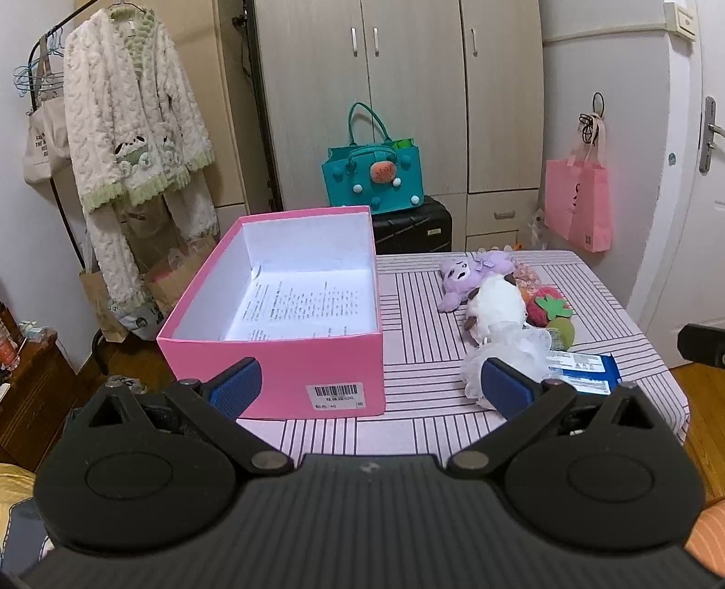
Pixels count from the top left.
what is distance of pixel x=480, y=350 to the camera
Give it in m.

0.297

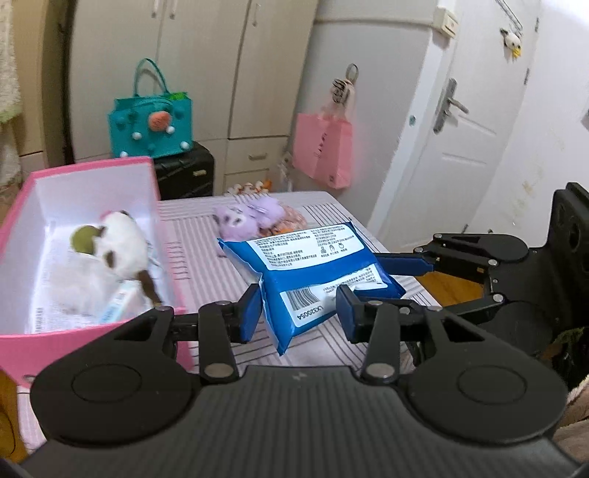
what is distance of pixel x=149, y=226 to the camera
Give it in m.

0.386

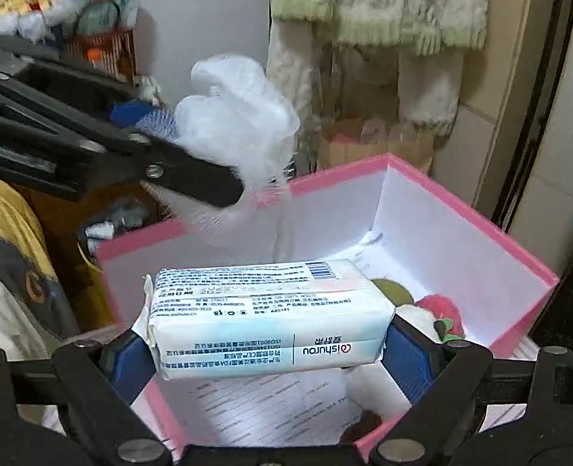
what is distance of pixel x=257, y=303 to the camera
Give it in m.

0.129

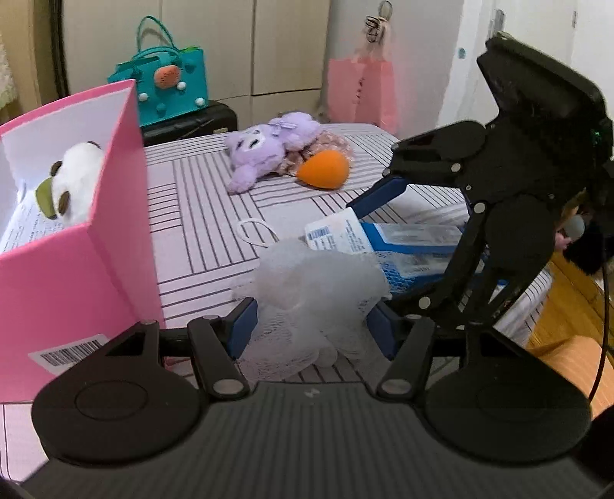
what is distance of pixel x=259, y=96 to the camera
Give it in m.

1.069

